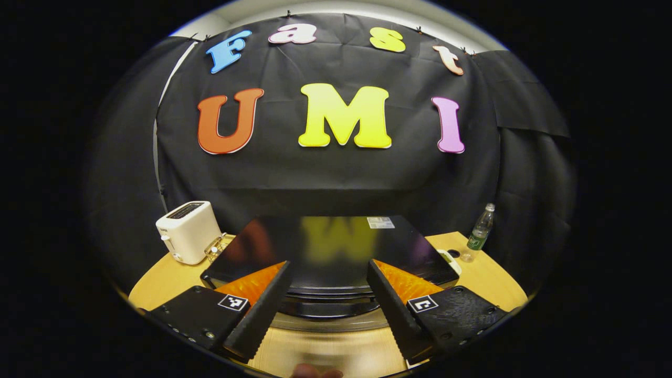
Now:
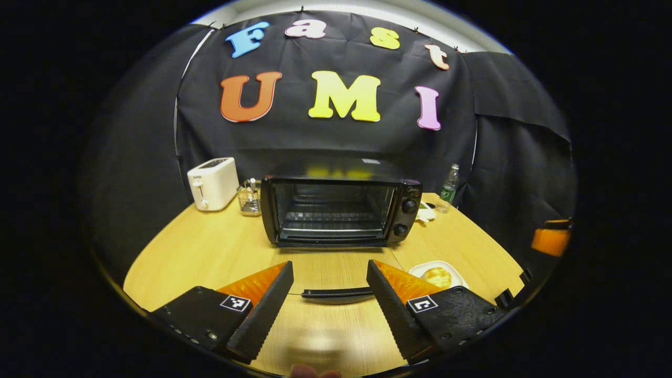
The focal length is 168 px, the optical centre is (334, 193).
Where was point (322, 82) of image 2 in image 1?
[314, 99]
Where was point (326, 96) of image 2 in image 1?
[320, 117]
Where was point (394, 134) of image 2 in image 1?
[410, 164]
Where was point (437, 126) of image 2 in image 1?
[460, 148]
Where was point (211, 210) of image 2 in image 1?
[187, 263]
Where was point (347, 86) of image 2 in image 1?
[347, 102]
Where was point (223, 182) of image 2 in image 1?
[195, 234]
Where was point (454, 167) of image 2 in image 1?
[489, 208]
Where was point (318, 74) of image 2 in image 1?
[309, 88]
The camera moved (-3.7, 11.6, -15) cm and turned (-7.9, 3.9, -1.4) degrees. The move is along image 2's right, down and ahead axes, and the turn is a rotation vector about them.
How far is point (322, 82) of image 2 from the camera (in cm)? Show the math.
Match in image 1: (314, 99)
Lens distortion: too large to triangulate
Depth by eye ≈ 58.7 cm
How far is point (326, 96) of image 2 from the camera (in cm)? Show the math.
Match in image 1: (320, 117)
Lens distortion: too large to triangulate
Depth by eye ≈ 61.5 cm
